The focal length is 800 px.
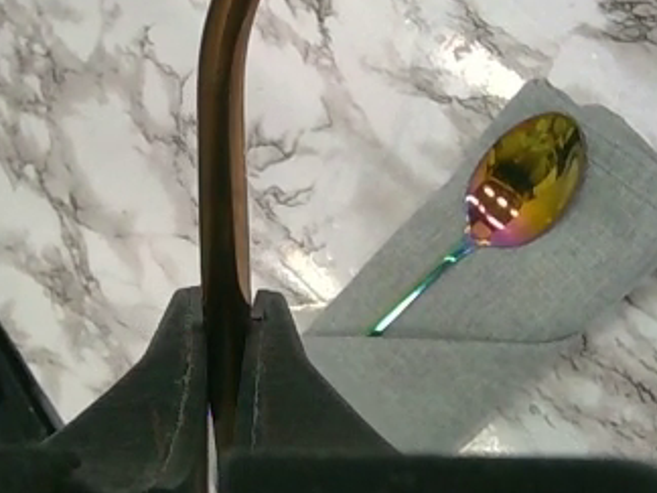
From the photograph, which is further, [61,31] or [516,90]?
[61,31]

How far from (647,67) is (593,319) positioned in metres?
0.112

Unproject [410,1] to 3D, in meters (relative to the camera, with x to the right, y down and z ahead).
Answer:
(0.042, -0.127, 0.409)

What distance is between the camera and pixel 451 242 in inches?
14.39

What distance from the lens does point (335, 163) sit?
41.9 cm

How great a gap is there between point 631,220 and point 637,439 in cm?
9.0

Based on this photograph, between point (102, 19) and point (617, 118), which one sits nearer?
point (617, 118)

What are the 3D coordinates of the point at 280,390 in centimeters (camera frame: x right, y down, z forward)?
(-0.6, 1.7, 9.7)

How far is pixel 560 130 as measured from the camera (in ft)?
1.067

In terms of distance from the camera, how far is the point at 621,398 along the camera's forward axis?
1.117 ft

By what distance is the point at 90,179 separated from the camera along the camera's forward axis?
19.93 inches

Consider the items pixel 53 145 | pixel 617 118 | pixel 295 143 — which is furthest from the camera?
pixel 53 145

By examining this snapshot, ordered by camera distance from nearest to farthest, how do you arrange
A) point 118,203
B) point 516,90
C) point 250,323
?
point 250,323
point 516,90
point 118,203

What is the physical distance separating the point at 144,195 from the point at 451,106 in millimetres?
198

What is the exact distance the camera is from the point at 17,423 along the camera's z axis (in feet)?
1.661

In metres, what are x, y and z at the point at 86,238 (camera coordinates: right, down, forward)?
(-0.156, -0.005, 0.502)

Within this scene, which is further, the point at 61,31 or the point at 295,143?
the point at 61,31

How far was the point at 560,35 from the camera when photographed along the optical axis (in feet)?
1.212

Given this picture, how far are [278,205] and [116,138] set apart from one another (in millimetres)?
135

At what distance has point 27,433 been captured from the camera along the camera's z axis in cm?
50.2

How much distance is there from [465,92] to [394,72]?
4.1 centimetres

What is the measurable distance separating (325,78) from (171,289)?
151 millimetres

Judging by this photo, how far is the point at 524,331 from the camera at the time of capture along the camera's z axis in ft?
1.099
